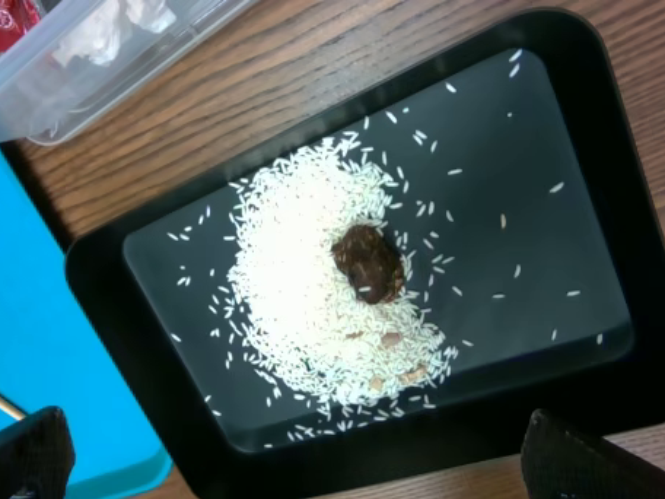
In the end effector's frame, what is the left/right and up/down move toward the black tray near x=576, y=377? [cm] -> 14.7 centimetres right / 8.7 centimetres down
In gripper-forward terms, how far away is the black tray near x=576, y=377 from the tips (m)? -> 0.128 metres
